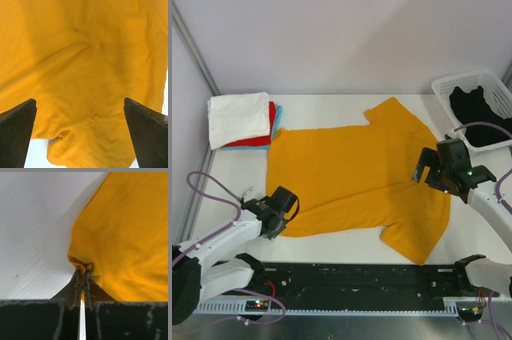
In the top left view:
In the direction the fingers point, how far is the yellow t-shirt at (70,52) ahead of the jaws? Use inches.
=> approximately 4.8 inches
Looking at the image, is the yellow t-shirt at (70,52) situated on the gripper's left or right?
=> left
